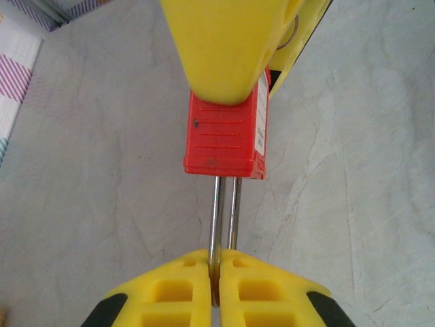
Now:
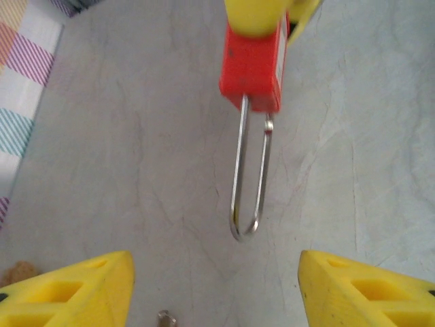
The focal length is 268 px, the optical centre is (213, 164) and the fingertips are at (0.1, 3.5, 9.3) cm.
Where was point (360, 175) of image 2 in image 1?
[355, 203]
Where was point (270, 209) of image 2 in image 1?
[257, 241]
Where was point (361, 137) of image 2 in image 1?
[354, 161]
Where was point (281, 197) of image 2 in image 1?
[270, 227]
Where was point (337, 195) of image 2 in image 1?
[330, 226]
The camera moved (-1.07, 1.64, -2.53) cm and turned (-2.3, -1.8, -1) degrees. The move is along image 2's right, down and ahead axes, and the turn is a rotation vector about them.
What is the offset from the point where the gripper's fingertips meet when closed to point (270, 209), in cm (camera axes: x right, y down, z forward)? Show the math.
In image 1: (257, 241)
Lens distortion: small
Without the rotation = (257, 241) rotated by (2.3, 1.8, 1) degrees = (264, 231)
Shift in y = 231 − 209 = 22 px
Pixels from centre = 231 − 164 = 67 px
Depth = (focal length × move down − pixels from centre × move ahead) / shift = (268 × 1.64 − 67 × (-2.53)) / 22 = (439.52 − (-169.51)) / 22 = 609.03 / 22 = 27.7 cm
Right of the camera = (x − centre x) × depth / focal length = (270 − 213) × 27.7 / 268 = 5.9 cm
Down from the camera = (y − centre y) × depth / focal length = (209 − 164) × 27.7 / 268 = 4.7 cm
From the fingertips = (right, down, depth) − fingertips = (5.9, 4.7, 27.7) − (0.1, 3.5, 9.3) = (5.8, 1.2, 18.4) cm
Would the fingertips close on that exact spot? no
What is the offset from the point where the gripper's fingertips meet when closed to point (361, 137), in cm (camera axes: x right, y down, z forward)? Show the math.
In image 1: (354, 161)
Lens distortion: small
Without the rotation = (354, 161) rotated by (2.3, 1.8, 1) degrees = (365, 153)
Shift in y = 153 − 137 = 16 px
Pixels from centre = 153 − 164 = -11 px
Depth = (focal length × move down − pixels from centre × move ahead) / shift = (268 × 1.64 − (-11) × (-2.53)) / 16 = (439.52 − 27.83) / 16 = 411.69 / 16 = 25.7 cm
Right of the camera ≈ 14.3 cm
Down from the camera ≈ -2.6 cm
From the fingertips = (right, down, depth) − fingertips = (14.3, -2.6, 25.7) − (0.1, 3.5, 9.3) = (14.2, -6.1, 16.4) cm
Would the fingertips close on that exact spot? no
